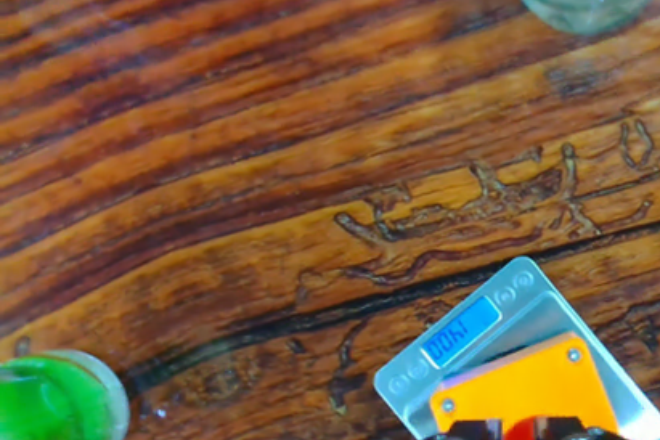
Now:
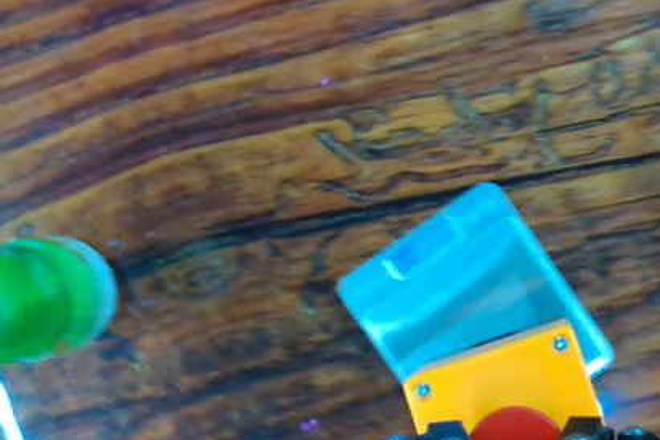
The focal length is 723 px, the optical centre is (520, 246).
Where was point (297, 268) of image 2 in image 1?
[323, 364]
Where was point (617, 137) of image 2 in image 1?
[653, 198]
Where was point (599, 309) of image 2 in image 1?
[652, 382]
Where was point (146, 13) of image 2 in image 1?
[145, 103]
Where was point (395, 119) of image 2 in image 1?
[418, 196]
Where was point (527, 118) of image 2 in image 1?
[556, 185]
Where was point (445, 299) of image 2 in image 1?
hidden
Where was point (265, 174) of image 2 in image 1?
[282, 264]
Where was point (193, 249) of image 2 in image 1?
[209, 352]
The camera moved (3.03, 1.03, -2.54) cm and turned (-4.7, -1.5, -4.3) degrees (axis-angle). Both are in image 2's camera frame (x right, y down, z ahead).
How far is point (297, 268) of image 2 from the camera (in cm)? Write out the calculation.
Match in image 1: (323, 364)
Lens distortion: small
Corrected for the turn = (323, 364) rotated by (4.7, 1.5, 4.3) degrees = (339, 289)
Shift in x = 339 - 297 = 42 px
Pixels from centre = 339 - 520 = -181 px
Depth = (focal length × move right - pixels from centre × move ahead) / shift = (723 × 3.03 - (-181) × (-2.54)) / 42 = (2190.69 - 459.74) / 42 = 1730.95 / 42 = 41.2 cm
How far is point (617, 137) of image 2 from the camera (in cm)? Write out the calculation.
Match in image 1: (653, 198)
Lens distortion: small
Corrected for the turn = (653, 198) rotated by (4.7, 1.5, 4.3) degrees = (679, 149)
Shift in x = 679 - 617 = 62 px
Pixels from centre = 679 - 520 = 159 px
Depth = (focal length × move right - pixels from centre × move ahead) / shift = (723 × 3.03 - 159 × (-2.54)) / 62 = (2190.69 - (-403.86)) / 62 = 2594.55 / 62 = 41.8 cm
